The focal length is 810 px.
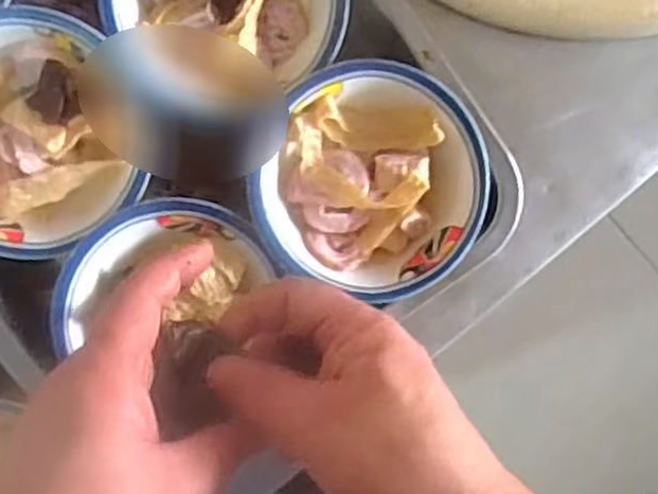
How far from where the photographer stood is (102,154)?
468 millimetres

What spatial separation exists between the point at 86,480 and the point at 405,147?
257 mm

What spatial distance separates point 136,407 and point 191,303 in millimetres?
147

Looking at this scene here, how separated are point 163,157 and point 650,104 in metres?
0.30

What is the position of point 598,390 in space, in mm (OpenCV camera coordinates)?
(426, 227, 1285)

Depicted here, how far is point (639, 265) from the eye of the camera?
125.7cm

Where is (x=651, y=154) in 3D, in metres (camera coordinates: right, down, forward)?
(0.201, -0.058, 0.508)

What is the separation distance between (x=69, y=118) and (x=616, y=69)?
1.057 feet

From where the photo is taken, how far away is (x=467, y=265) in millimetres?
451

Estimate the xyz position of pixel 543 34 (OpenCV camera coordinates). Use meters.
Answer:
(0.123, -0.122, 0.467)

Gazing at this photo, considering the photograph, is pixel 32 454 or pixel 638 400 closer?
pixel 32 454

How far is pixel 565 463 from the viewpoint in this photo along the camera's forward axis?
1.29m

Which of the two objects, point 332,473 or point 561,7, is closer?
point 332,473

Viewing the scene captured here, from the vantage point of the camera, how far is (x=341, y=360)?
336mm

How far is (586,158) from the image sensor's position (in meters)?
0.51

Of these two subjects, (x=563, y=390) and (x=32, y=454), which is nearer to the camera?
(x=32, y=454)

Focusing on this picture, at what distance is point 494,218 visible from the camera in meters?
0.45

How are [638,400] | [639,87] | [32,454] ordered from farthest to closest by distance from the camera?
[638,400] > [639,87] > [32,454]

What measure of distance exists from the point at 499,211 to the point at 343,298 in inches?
5.59

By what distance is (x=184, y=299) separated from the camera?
1.486 ft

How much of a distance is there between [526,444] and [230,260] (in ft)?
3.18

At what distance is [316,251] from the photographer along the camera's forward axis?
0.45 meters

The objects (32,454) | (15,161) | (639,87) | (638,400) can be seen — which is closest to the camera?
(32,454)
